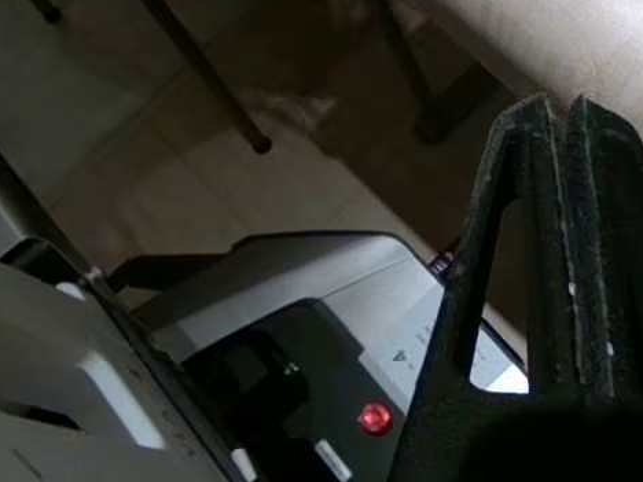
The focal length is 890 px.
The z-distance from the camera to pixel [118, 169] is 1.3m.
Of pixel [154, 111] and pixel [371, 267], the camera is farther from pixel [154, 111].
Pixel [553, 77] is at a depth of 0.3m.
In this photo, of pixel [30, 183] and pixel [397, 158], the one closer to the camera is pixel [397, 158].
The photo places pixel [364, 80] at a depth of 1.2m.
